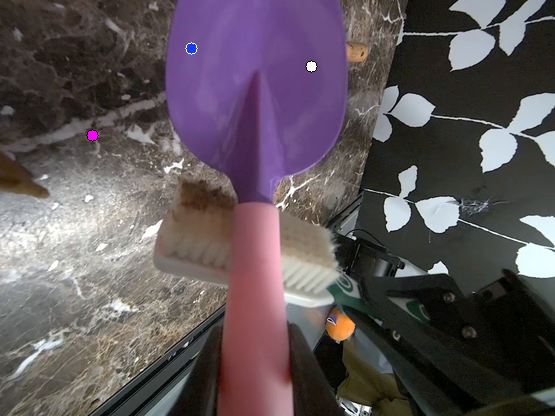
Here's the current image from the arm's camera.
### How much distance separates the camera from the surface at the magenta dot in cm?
12.3 cm

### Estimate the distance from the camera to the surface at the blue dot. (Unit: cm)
8.0 cm

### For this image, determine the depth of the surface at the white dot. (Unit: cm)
9.2 cm

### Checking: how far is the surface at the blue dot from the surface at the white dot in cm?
4.5 cm

